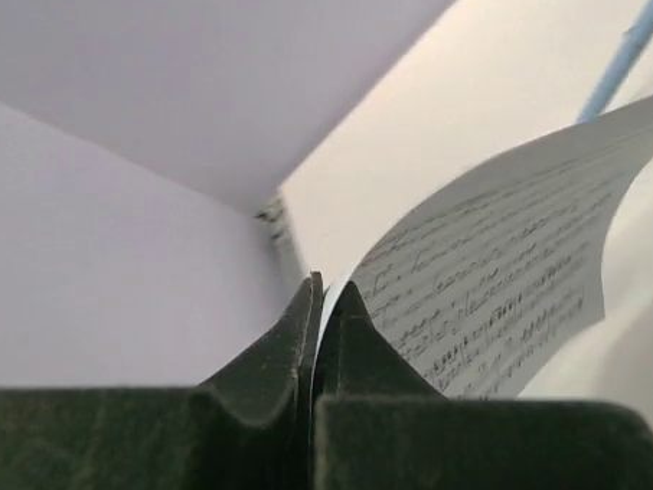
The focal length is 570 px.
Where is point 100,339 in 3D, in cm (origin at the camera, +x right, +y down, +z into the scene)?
(-18.6, 7.8, 47.7)

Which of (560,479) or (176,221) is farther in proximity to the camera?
(176,221)

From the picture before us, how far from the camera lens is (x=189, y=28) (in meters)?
0.592

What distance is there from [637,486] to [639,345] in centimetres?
40.3

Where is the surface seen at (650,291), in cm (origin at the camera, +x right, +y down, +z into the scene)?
(22.7, 3.3, 38.2)

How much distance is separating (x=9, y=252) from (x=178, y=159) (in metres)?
0.268

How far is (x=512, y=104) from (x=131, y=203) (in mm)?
412

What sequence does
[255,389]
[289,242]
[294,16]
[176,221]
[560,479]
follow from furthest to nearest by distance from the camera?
[289,242]
[176,221]
[294,16]
[255,389]
[560,479]

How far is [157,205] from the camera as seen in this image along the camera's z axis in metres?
0.658

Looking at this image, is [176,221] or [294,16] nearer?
[294,16]

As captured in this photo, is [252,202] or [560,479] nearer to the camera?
[560,479]

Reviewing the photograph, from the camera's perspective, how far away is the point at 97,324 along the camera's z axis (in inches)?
19.10

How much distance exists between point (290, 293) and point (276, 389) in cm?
62.2

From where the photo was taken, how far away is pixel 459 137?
0.562 metres

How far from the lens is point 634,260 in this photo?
1.303ft

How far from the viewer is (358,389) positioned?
0.079 meters

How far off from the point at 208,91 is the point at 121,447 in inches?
25.83

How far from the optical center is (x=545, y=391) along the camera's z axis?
41.5 cm

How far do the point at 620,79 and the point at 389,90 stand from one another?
346 mm

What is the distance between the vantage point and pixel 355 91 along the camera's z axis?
69.7 centimetres

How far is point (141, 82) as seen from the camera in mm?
622

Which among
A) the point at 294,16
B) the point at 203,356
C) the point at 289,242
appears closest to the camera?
the point at 203,356

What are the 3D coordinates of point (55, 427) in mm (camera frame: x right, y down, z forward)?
(-16, 11, 34)
